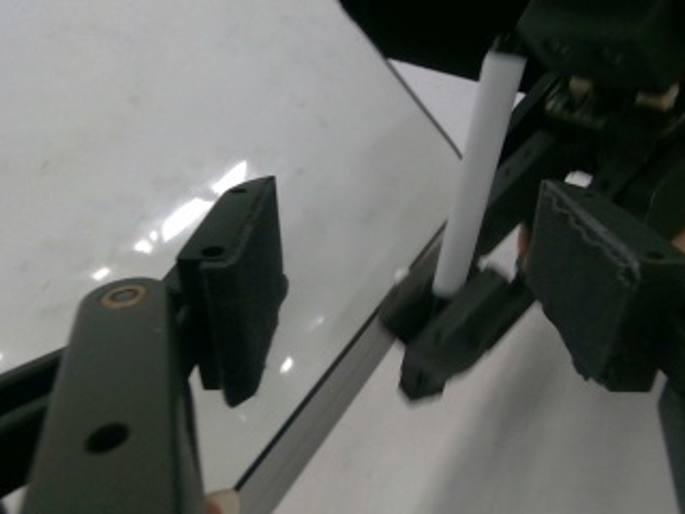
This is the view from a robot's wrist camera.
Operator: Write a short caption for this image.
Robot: Open gripper jaws near a white rod
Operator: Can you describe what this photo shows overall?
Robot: Two dark gripper jaws frame a close view of a pale, glossy surface with bright reflections on it. Beyond the jaws, a smooth white rod stands out against more dark mechanical parts. The picture is tilted and slightly blurry.
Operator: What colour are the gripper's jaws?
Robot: Black or very dark grey
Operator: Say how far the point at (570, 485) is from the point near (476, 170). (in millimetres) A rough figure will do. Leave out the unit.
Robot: 168
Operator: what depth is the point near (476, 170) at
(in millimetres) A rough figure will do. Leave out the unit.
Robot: 133
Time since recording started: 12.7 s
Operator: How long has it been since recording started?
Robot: It has been 12.7 s since recording started.
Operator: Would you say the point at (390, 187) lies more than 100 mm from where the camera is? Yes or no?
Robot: Yes
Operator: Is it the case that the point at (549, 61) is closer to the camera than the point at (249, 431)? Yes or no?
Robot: Yes
